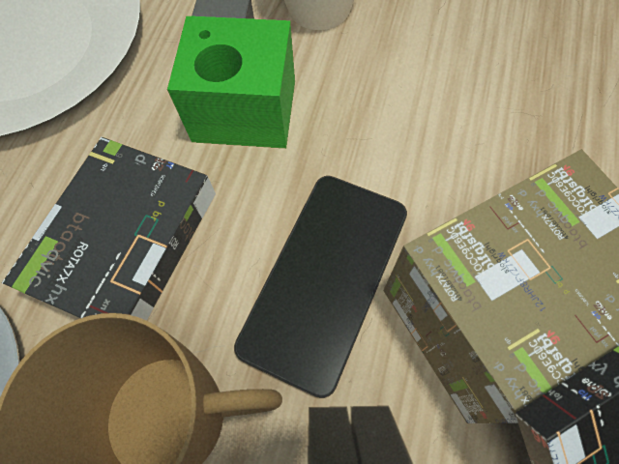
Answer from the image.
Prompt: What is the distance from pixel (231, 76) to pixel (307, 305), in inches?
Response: 8

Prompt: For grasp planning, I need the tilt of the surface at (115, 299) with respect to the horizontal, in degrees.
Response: 0

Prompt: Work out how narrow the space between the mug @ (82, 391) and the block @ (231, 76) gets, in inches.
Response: 7

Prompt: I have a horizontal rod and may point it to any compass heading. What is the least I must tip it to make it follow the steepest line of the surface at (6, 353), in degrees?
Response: 23

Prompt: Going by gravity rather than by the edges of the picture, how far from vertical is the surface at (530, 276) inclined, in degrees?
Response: 90

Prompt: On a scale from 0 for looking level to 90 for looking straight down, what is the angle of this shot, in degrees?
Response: 67

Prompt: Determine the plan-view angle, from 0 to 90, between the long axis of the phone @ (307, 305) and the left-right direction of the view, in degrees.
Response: 65

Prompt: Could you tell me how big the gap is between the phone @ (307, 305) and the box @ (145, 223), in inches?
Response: 3

